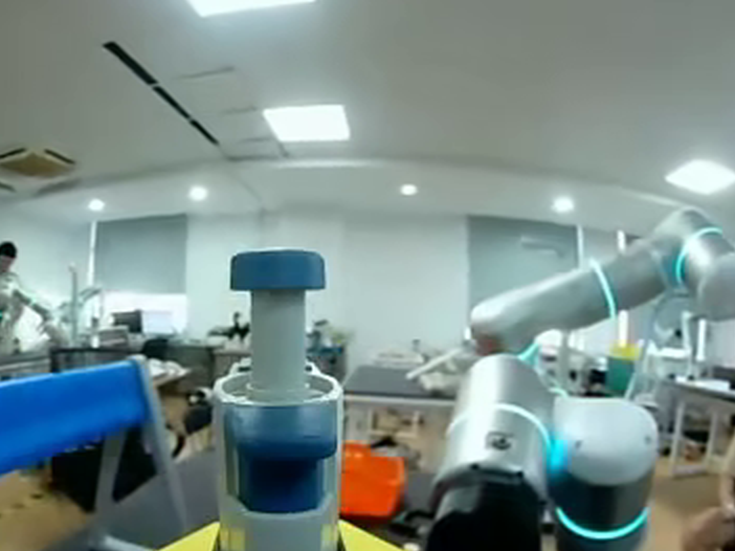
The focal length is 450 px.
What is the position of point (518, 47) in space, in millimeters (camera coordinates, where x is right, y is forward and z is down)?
(924, 2247, -1342)

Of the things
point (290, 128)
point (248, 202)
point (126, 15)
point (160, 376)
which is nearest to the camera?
point (126, 15)

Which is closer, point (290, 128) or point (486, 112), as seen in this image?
point (486, 112)

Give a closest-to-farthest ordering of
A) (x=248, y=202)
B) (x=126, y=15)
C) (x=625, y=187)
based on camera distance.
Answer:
(x=126, y=15)
(x=625, y=187)
(x=248, y=202)

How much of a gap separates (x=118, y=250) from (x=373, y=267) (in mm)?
3617

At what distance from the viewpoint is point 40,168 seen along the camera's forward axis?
3499mm

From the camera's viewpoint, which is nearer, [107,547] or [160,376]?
[107,547]

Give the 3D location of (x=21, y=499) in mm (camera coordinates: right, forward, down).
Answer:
(-1914, 1696, 1209)

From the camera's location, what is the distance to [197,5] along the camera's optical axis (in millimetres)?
1771

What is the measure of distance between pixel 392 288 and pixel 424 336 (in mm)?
708

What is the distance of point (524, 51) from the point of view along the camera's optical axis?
89.38 inches

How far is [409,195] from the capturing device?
16.843ft

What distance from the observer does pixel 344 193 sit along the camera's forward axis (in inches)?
201.35

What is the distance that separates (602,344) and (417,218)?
3.031 meters

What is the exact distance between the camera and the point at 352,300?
5.519 metres

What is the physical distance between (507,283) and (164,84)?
458.7 centimetres

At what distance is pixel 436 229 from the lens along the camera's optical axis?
5.692 metres

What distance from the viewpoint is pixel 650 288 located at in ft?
2.112

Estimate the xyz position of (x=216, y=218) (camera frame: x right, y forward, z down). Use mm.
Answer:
(-1985, 5734, -805)

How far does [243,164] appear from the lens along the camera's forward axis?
13.514 feet

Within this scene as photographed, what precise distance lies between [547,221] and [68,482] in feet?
19.269

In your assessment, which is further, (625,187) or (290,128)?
(625,187)

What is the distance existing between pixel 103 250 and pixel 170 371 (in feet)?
14.310
